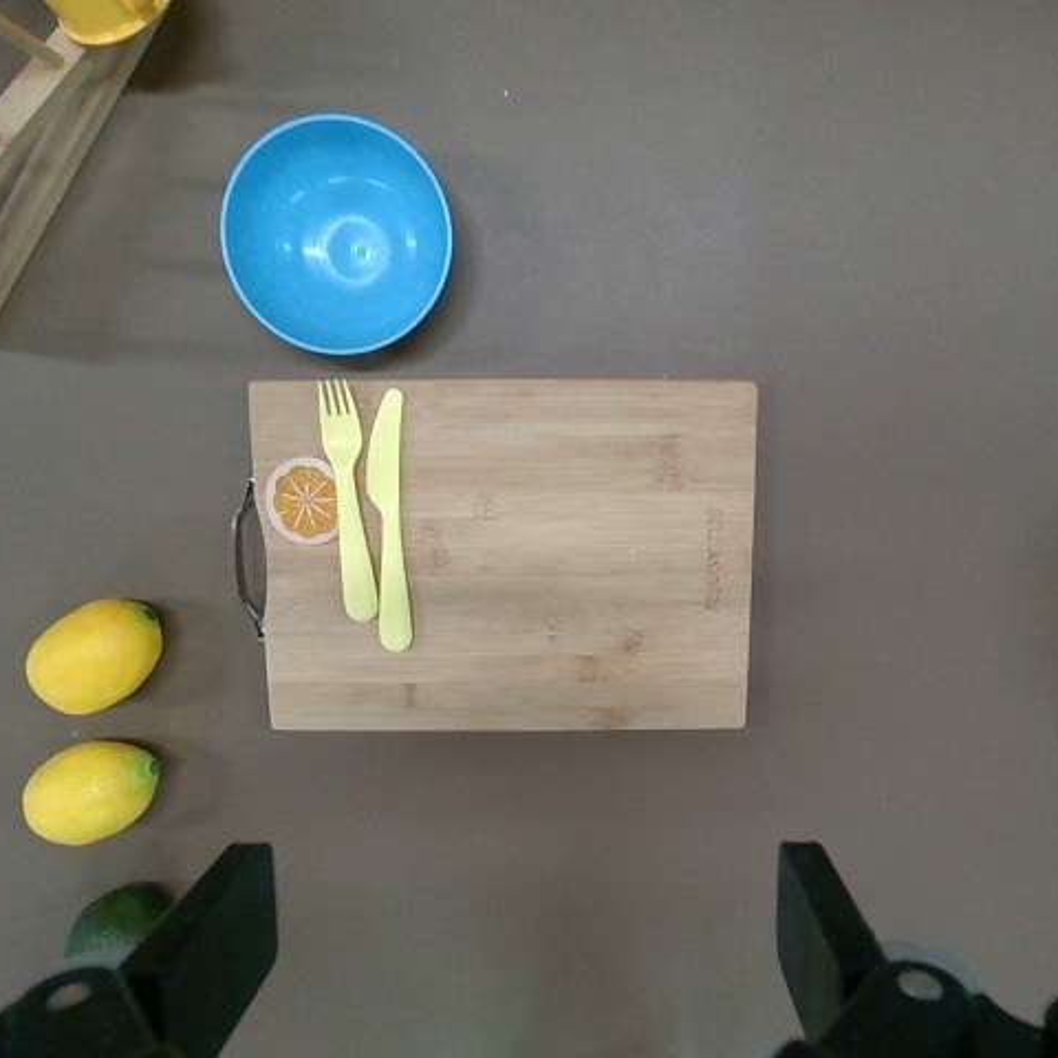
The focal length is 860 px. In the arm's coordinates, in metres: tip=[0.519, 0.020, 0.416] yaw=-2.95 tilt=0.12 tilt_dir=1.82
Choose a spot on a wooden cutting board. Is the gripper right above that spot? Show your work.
Wooden cutting board: pixel (578, 512)
Going straight down, the gripper lands at: (562, 507)
Gap right in the image ≈ 0.010 m
Gap up in the image ≈ -0.004 m
Image right, in the arm's axes = (cos(yaw), sin(yaw)) = (cos(-2.95), sin(-2.95)) = (-0.982, -0.190)
Image up, in the arm's axes = (-sin(yaw), cos(yaw)) = (0.190, -0.982)
Move = gap right × image right + gap up × image up = 0.010 × (-0.982, -0.190) + (-0.004) × (0.190, -0.982) = (-0.011, 0.002) m
Goal = tip + move = (0.519, 0.020) + (-0.011, 0.002) = (0.508, 0.022) m
Length of the move = √((-0.011)² + 0.002²) = 0.011 m
Lined up (within 0.02 m)? 0.011 < 0.02, so yes
